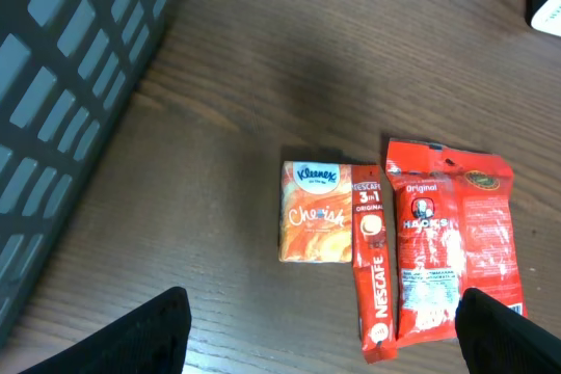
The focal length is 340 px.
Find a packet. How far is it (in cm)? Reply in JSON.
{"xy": [450, 182], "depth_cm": 27.1}
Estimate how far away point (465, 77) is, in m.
0.34
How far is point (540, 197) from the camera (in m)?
0.33
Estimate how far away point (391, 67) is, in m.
0.32
